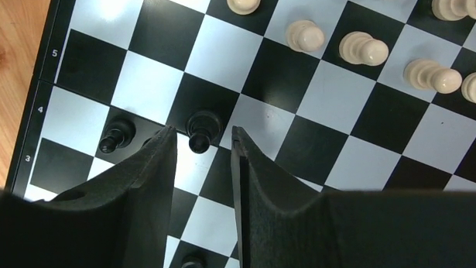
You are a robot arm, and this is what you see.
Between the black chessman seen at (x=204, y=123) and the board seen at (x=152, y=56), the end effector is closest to the black chessman.
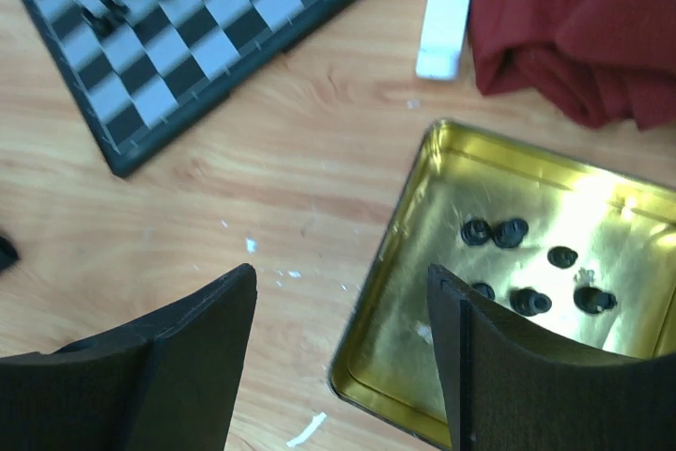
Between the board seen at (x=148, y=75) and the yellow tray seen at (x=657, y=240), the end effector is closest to the yellow tray.
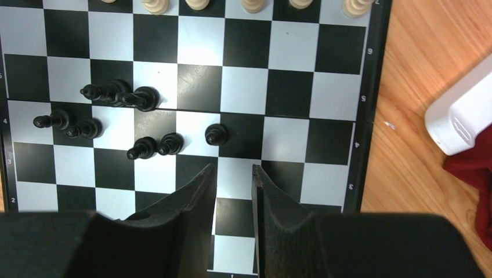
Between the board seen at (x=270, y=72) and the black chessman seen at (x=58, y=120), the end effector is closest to the board.
